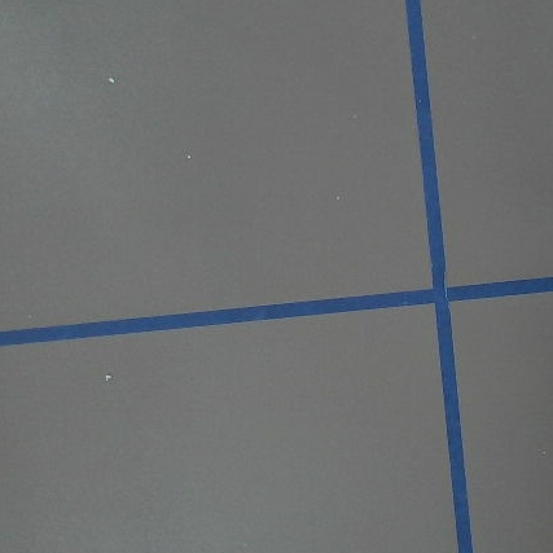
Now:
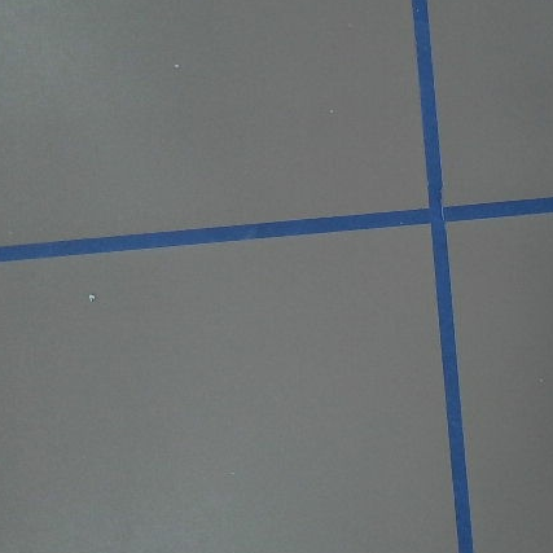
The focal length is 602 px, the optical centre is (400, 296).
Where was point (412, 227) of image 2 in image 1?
[416, 307]
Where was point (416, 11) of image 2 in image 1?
[418, 100]
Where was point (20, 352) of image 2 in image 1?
[39, 431]
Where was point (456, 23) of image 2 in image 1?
[457, 112]
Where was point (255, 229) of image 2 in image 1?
[265, 311]
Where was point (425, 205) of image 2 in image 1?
[429, 285]
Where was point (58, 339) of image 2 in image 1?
[77, 418]
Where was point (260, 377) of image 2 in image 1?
[271, 453]
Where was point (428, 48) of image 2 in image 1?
[430, 135]
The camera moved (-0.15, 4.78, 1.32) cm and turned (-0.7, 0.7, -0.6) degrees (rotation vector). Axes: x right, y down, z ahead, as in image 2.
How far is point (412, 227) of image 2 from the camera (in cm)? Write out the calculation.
In image 1: (416, 307)
Lens distortion: small
Without the rotation = (416, 307) rotated by (0.7, -0.7, 0.6) degrees = (409, 300)
Parallax in y = 300 - 227 = 73 px
Pixels from centre = 300 - 296 = 4 px
Depth = (focal length · move down - pixels from centre · move ahead) / parallax = (602 · 4.78 - 4 · 1.32) / 73 = (2877.56 - 5.28) / 73 = 2872.28 / 73 = 39.3 cm
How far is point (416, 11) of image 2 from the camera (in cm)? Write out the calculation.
In image 1: (418, 100)
Lens distortion: small
Without the rotation = (418, 100) rotated by (0.7, -0.7, 0.6) degrees = (413, 92)
Parallax in y = 92 - 11 = 81 px
Pixels from centre = 92 - 296 = -204 px
Depth = (focal length · move down - pixels from centre · move ahead) / parallax = (602 · 4.78 - (-204) · 1.32) / 81 = (2877.56 - (-269.28)) / 81 = 3146.84 / 81 = 38.8 cm
